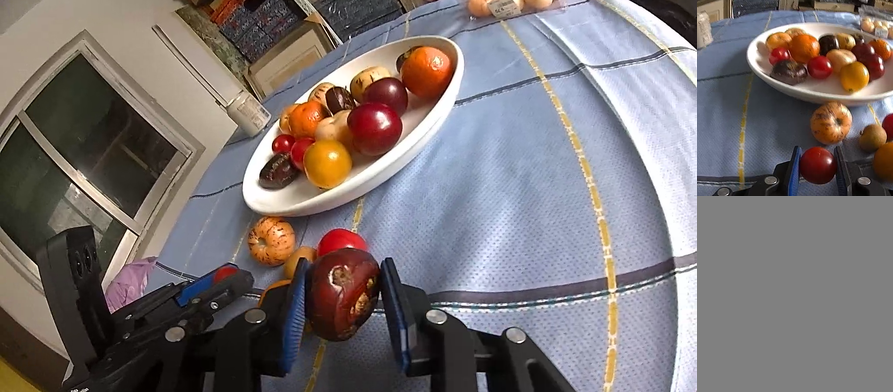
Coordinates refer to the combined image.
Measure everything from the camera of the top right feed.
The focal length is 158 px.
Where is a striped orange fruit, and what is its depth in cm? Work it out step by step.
Position in the image: (830, 122)
Edge pixels: (813, 135), (849, 111)
Span in pixels = √((849 - 813)² + (135 - 111)²) = 43 px
Real span ≈ 4.0 cm
Distance = focal length · real span / span in pixels = 158 · 4.0 / 43 = 14.7 cm
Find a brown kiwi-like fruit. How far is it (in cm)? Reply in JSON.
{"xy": [872, 137], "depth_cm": 14.3}
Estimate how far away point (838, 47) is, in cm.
23.4
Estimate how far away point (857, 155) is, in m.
0.15
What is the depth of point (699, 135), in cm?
14.4
